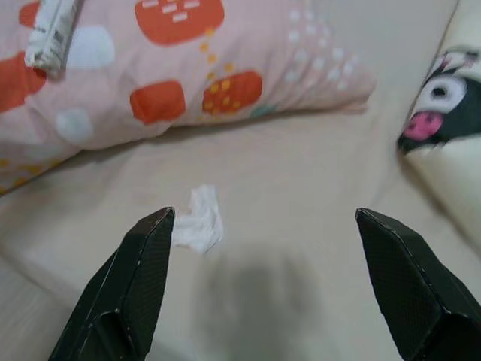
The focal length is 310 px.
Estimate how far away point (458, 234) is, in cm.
33.7
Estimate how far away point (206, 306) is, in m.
0.305
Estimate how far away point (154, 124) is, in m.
0.352
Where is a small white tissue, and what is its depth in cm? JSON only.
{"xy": [198, 229], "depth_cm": 33.8}
